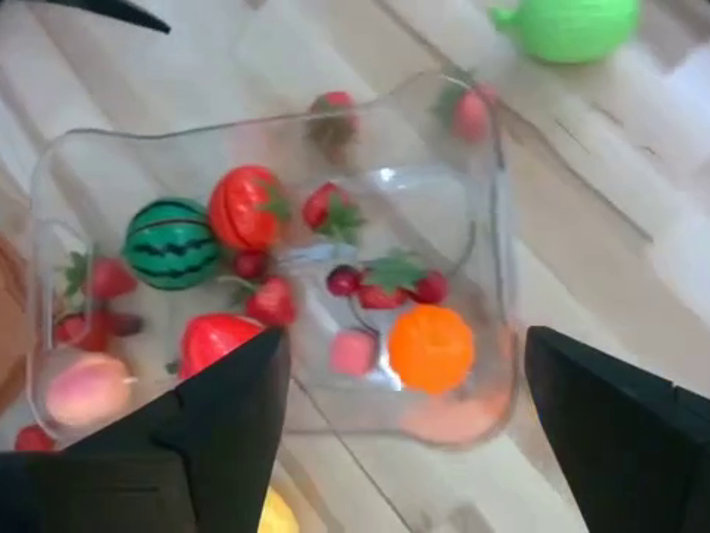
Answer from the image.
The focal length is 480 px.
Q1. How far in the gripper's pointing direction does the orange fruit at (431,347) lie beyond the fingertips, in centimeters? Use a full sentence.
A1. For the fingertips to be even with the orange fruit at (431,347), the arm must advance 14.6 centimeters.

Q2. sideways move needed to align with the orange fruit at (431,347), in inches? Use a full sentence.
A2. To line the gripper up with the orange fruit at (431,347), it needs to move 0.8 inches right.

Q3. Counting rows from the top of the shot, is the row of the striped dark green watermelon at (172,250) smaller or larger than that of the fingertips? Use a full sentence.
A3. The row number is smaller for the striped dark green watermelon at (172,250).

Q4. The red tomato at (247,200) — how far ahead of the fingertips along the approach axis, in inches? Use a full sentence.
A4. In the pointing direction, the distance still to close between the jaws and the red tomato at (247,200) is 7.6 inches.

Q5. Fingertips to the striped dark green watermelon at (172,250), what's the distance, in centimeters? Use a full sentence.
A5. The striped dark green watermelon at (172,250) lies roughly 23.5 centimeters from the fingertips.

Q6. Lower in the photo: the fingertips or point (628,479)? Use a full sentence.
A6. Point (628,479) is lower in the photo.

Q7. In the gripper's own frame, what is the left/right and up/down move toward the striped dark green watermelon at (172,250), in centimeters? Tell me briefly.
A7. The gripper should go 13.7 centimeters left and 4.1 centimeters down.

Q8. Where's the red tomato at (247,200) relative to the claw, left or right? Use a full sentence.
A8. In the photo, the red tomato at (247,200) is found to the left of the gripper.

